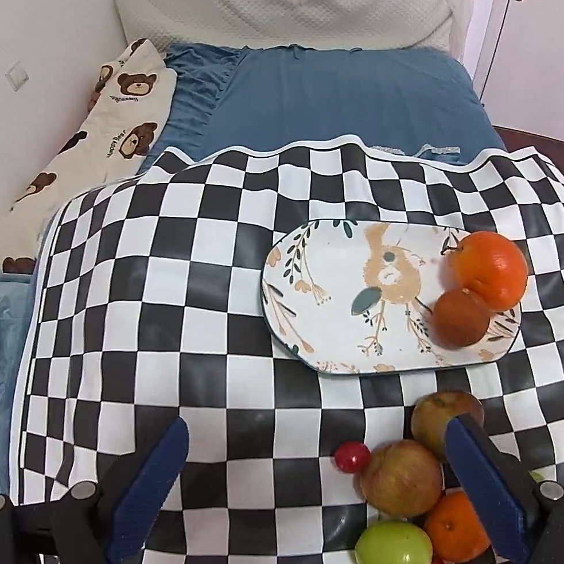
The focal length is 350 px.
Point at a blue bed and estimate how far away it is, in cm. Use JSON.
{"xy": [330, 95], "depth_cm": 102.9}
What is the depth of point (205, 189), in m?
0.33
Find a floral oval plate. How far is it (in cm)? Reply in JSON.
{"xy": [342, 296], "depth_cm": 33.9}
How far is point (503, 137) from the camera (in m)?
1.62
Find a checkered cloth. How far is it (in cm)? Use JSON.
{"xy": [198, 302], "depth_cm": 29.8}
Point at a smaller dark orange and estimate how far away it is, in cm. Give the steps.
Location: (461, 319)
Opposite edges: (445, 347), (472, 293)
Size in the image = √((472 − 445)² + (347 − 293)²) = 60 px
True size ≈ 5.6 cm
Depth = focal length × true size / size in the image = 350 × 5.6 / 60 = 32.7 cm
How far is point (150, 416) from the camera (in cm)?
25.0
